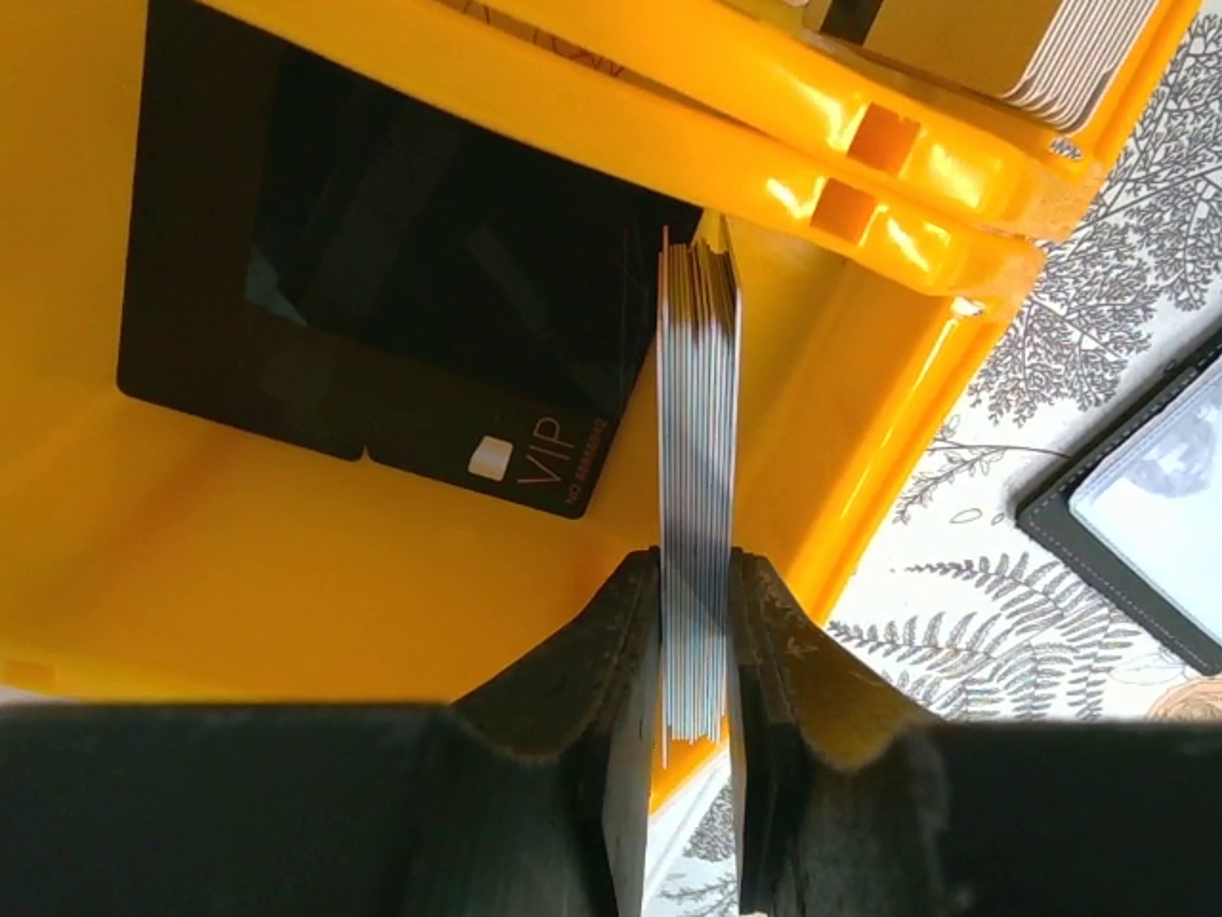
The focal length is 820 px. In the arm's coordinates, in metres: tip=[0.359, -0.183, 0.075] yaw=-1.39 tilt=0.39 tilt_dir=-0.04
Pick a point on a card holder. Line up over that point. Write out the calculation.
Card holder: pixel (1209, 648)
Spot straight below the gripper: (698, 570)
Error right in the picture ≈ 0.164 m
Error up in the picture ≈ -0.081 m
Picture right, in the arm's axes = (cos(yaw), sin(yaw)) = (cos(-1.39), sin(-1.39)) = (0.180, -0.984)
Picture up, in the arm's axes = (-sin(yaw), cos(yaw)) = (0.984, 0.180)
Move = error right × picture right + error up × picture up = 0.164 × (0.180, -0.984) + (-0.081) × (0.984, 0.180) = (-0.050, -0.176) m
Target = tip + move = (0.359, -0.183) + (-0.050, -0.176) = (0.309, -0.359) m
Length of the move = √((-0.050)² + (-0.176)²) = 0.183 m
Lined up before moving (within 0.02 m)? 0.183 ≥ 0.02, so no
